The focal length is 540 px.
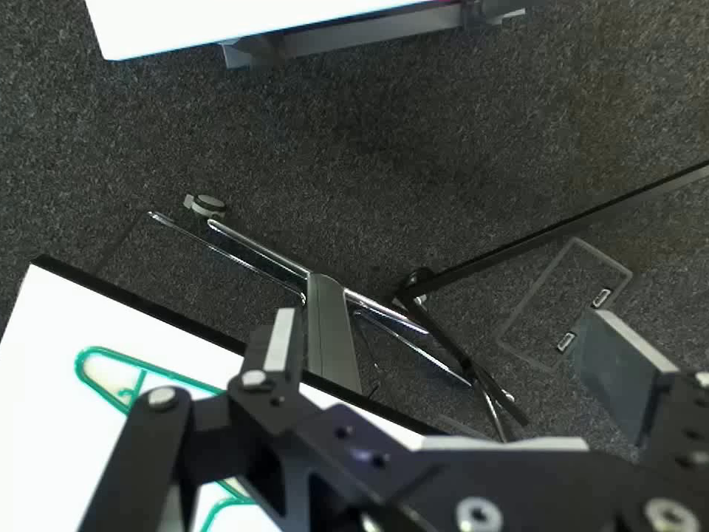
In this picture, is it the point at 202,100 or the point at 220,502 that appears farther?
the point at 202,100

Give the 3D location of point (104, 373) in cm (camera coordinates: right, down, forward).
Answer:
(-23.6, 10.1, 50.5)

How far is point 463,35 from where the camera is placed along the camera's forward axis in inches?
44.15

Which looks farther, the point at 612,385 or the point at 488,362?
the point at 488,362

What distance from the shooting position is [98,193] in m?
1.213

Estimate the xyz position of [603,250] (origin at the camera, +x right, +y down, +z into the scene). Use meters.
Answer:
(0.620, -0.037, 1.362)

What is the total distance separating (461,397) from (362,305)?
41.8cm

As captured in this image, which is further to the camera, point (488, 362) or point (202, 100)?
point (488, 362)

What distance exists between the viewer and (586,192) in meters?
1.263

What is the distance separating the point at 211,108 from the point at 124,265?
43.3 cm

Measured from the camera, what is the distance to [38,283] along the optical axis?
18.66 inches

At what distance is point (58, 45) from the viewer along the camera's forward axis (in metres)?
1.117

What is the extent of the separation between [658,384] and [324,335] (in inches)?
30.19

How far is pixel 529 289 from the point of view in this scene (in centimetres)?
138.6

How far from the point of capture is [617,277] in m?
1.391

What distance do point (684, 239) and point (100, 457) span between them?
4.553 ft

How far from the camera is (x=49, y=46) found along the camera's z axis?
1.118 metres
